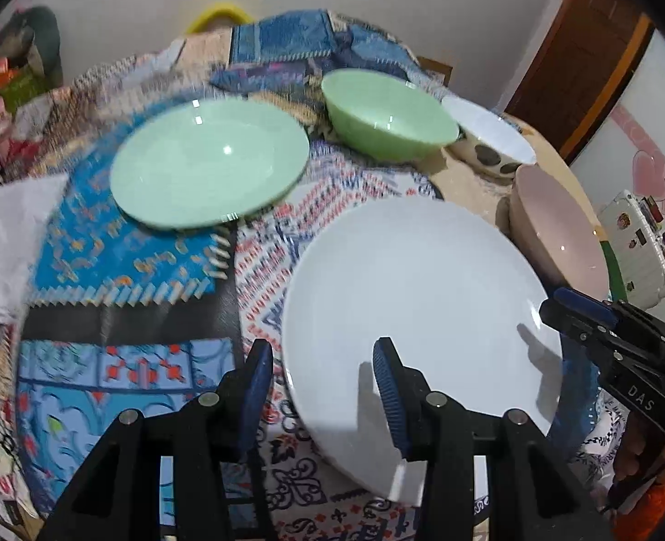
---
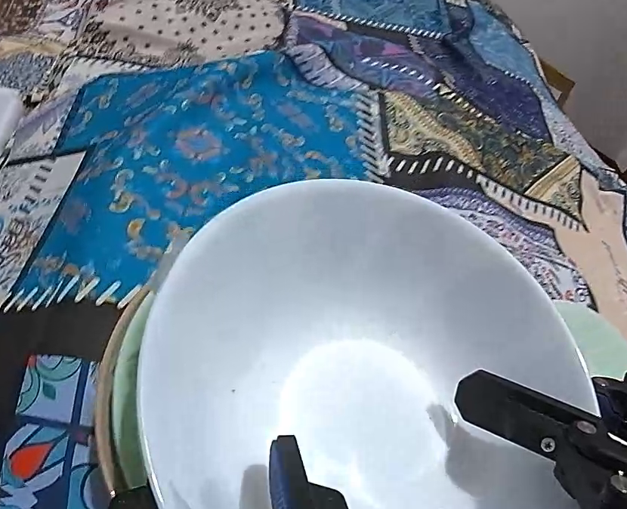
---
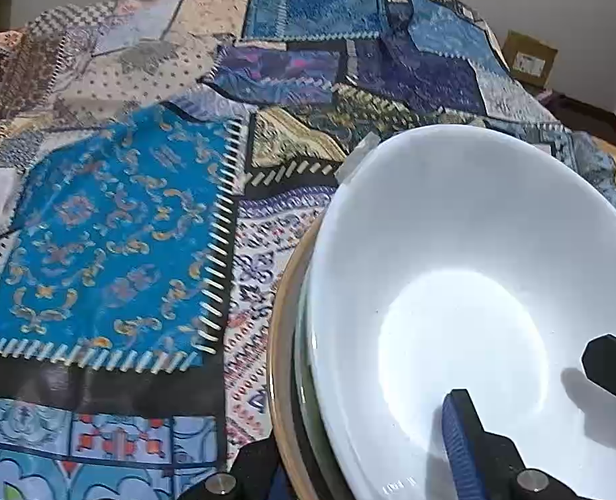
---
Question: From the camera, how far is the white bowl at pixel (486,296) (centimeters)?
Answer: 14.2 cm or so.

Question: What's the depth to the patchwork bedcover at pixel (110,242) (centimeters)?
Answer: It's about 28.1 cm away.

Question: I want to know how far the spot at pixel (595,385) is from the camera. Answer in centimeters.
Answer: The camera is 12.7 cm from the spot at pixel (595,385).

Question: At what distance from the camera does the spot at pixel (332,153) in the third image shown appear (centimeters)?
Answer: About 35.3 cm.

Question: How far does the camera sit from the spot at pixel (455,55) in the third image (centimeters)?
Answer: Looks like 59.1 cm.

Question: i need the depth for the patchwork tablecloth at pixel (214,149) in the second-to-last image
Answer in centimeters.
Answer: The camera is 28.4 cm from the patchwork tablecloth at pixel (214,149) in the second-to-last image.

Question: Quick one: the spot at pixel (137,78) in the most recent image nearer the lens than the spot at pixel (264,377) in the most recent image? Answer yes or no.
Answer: no

